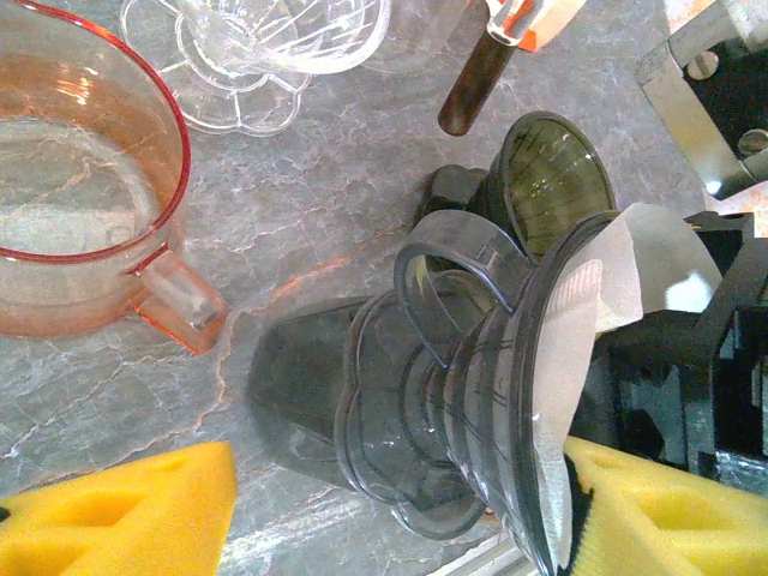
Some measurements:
**Question:** If the arm on the image's left takes whichever of the two is further left, which does it take, the pink measuring cup at column 84, row 180 or the brown handle at column 474, row 84?
**Answer:** the pink measuring cup

**Question:** To approach the pink measuring cup at column 84, row 180 from its side facing away from the gripper, should you come in from the right or left, in the camera's view?
**Answer:** left

**Question:** If the arm slides the smoky grey dripper at column 456, row 408 to the left in the image, does that move it away from or toward the white paper filter at column 624, row 270?
**Answer:** away from

**Question:** Suppose I mirror this picture across its horizontal axis. Would the dark green dripper at column 552, row 168 then appear on the left or right?
**Answer:** right

**Question:** If the photo were cut vertically halfway between the white paper filter at column 624, row 270 and the smoky grey dripper at column 456, row 408, would the smoky grey dripper at column 456, row 408 be on the left or right piece?
**Answer:** left

